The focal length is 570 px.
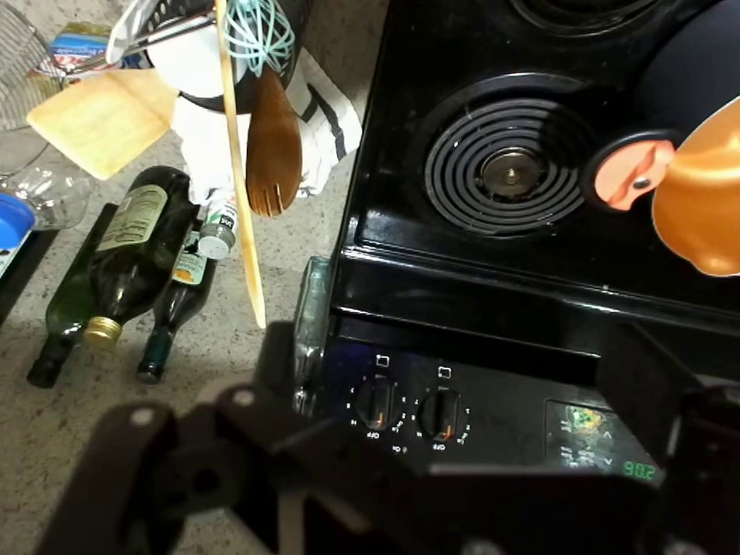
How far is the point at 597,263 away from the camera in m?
0.740

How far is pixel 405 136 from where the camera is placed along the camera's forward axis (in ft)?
2.026

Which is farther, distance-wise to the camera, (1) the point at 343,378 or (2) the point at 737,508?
(1) the point at 343,378

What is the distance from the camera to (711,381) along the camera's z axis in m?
0.767

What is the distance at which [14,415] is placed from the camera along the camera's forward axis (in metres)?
0.653

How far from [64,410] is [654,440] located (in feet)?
2.299

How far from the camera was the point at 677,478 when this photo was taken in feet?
0.290

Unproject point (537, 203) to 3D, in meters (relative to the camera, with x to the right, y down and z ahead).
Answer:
(0.192, -0.086, 0.663)

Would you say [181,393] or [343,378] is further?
[181,393]

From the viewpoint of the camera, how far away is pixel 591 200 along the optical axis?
0.474 meters

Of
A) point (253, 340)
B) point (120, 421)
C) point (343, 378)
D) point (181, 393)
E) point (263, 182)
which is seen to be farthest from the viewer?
point (253, 340)

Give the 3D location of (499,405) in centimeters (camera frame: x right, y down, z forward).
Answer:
(14.5, 14.5, 64.6)

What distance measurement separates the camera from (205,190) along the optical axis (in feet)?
2.307

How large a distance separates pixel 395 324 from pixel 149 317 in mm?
340

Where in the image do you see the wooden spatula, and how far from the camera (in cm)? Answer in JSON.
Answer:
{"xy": [104, 117], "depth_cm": 36.8}

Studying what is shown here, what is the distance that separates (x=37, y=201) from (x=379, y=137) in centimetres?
34.5

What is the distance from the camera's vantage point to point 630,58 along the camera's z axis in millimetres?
537

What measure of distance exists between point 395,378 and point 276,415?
53.6 cm
